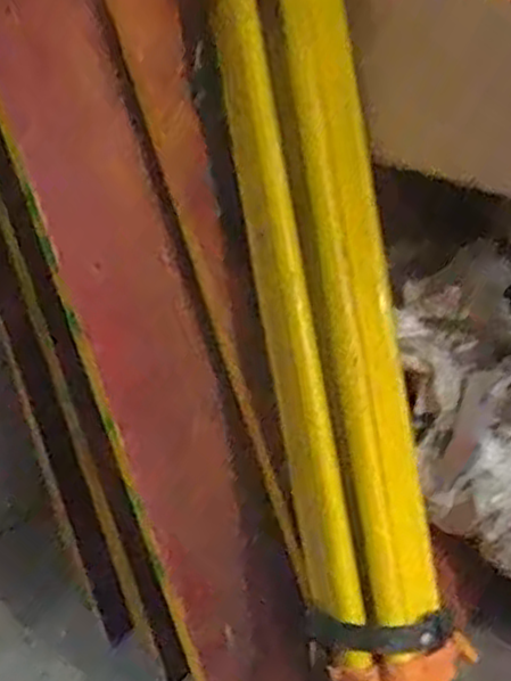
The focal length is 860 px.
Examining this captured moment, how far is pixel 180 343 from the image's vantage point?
806 millimetres

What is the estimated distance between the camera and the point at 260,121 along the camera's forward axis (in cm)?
75.1

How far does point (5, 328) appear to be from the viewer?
992 millimetres

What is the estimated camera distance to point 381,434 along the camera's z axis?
70.8 centimetres

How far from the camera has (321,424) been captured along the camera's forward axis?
0.73 m

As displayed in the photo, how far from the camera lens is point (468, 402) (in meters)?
0.91

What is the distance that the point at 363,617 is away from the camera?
0.71 meters

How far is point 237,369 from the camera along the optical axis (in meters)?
0.80

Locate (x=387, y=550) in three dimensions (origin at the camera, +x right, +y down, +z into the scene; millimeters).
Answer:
(110, 174, 704)

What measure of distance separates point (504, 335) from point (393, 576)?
1.272ft

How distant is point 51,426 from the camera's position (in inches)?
39.29

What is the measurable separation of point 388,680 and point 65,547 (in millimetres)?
506

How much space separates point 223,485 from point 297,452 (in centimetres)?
10.5

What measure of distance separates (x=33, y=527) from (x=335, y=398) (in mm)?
530

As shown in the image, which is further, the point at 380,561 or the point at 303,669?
the point at 303,669

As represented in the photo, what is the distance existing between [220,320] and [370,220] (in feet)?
0.54

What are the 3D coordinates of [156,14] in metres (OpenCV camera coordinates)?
(-0.093, -0.308, 0.828)

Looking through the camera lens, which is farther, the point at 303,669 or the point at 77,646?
the point at 77,646

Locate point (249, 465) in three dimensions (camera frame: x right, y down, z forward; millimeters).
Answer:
(-5, 120, 820)

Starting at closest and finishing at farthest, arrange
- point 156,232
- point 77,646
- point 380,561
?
point 380,561 < point 156,232 < point 77,646

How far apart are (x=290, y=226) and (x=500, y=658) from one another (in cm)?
56.7

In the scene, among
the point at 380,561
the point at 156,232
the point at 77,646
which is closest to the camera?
the point at 380,561

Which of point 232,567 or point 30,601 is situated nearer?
point 232,567
